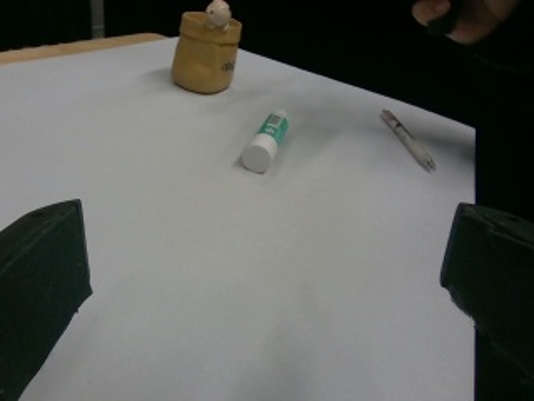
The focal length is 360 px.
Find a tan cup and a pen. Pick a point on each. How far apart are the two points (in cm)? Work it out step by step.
Tan cup: at (207, 45), depth: about 41.1 cm
Pen: at (421, 154), depth: about 39.8 cm
Difference across the image: about 26.7 cm
Depth difference = 41.1 - 39.8 = 1.3 cm
Total distance = sqrt(difference across the image^2 + depth difference^2) = sqrt(26.7^2 + 1.3^2) = 26.7 cm
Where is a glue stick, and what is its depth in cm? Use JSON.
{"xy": [261, 149], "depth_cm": 30.0}
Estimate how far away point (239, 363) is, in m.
0.168
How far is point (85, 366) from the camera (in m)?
0.155
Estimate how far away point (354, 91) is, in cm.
56.9
